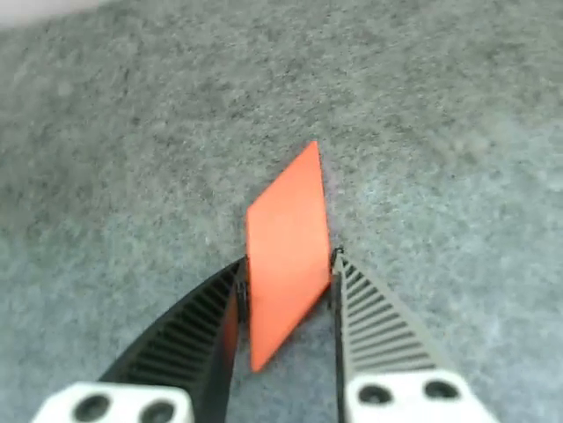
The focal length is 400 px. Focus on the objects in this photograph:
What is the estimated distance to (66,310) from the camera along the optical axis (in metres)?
0.125

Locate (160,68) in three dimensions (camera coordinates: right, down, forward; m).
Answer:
(-0.046, -0.055, 0.152)

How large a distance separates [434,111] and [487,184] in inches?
1.16

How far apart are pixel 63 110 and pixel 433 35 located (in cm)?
13.8

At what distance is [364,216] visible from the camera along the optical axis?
122 millimetres

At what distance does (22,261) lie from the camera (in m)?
0.132

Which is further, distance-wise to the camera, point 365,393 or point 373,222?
point 373,222

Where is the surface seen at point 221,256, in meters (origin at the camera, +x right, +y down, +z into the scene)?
(-0.019, 0.014, 0.124)

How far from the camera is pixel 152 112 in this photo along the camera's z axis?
146 mm

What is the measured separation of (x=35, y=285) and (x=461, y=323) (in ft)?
0.427

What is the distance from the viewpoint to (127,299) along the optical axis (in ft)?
0.405

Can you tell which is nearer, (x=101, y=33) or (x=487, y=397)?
(x=487, y=397)

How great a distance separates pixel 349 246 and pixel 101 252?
0.080 metres

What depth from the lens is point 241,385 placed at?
0.111 meters

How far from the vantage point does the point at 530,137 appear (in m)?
0.123

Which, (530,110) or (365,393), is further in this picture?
(530,110)

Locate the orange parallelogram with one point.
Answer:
(286, 238)

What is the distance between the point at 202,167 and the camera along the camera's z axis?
13.5 cm
